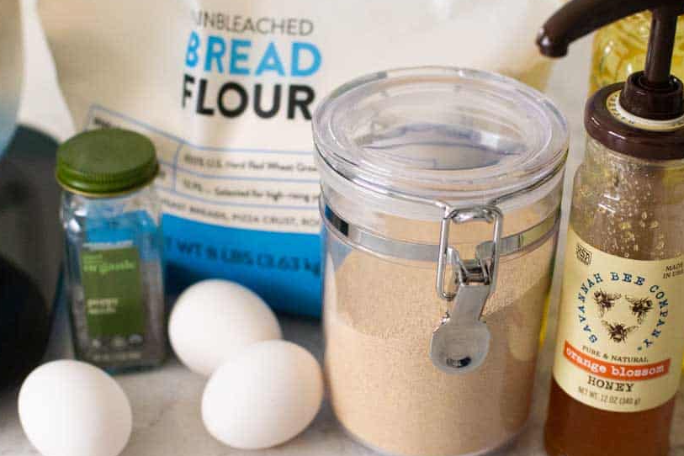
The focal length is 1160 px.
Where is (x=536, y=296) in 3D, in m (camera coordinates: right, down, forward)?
(0.12, 0.04, 0.70)

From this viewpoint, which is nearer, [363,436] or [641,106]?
[641,106]

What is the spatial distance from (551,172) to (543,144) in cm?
2

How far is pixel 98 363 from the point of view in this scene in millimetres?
807

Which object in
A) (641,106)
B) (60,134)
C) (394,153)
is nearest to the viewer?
(641,106)

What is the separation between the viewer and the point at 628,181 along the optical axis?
629 millimetres

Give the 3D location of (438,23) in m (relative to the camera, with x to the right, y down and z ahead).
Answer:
(0.07, -0.14, 0.79)

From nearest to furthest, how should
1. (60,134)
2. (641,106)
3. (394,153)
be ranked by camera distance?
1. (641,106)
2. (394,153)
3. (60,134)

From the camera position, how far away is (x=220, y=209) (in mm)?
846

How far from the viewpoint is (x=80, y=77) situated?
87 centimetres

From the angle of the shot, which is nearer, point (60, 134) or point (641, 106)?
point (641, 106)

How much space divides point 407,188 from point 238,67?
236 millimetres

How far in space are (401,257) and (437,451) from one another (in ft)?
0.44

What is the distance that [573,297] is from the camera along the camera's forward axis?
2.17 ft

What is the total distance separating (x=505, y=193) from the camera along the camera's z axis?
2.08 ft

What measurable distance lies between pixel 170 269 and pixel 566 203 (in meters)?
0.34

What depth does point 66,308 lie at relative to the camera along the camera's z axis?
85 cm

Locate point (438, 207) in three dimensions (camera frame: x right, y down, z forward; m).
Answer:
(0.05, -0.01, 0.63)

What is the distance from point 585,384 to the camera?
676 mm

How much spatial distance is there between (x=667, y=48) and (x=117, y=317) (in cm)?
41

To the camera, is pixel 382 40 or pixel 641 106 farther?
pixel 382 40

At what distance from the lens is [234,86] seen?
827 millimetres

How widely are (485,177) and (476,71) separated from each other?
13cm
